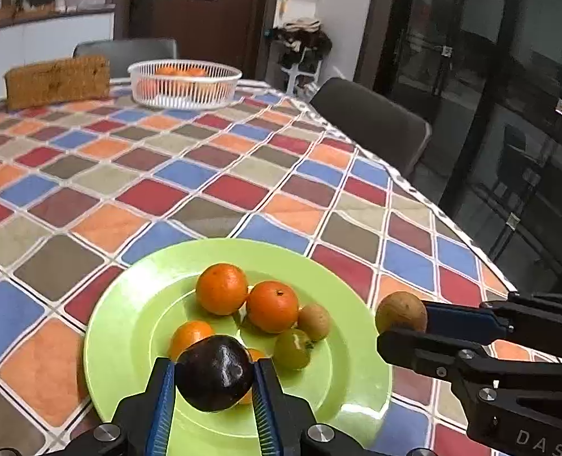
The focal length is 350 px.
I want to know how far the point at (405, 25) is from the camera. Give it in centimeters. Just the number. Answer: 156.6
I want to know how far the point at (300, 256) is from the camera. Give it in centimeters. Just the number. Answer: 31.8
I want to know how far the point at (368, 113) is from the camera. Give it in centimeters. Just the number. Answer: 73.5
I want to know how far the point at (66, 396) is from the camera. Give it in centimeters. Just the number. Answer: 17.3
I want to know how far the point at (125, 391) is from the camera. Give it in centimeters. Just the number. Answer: 17.7
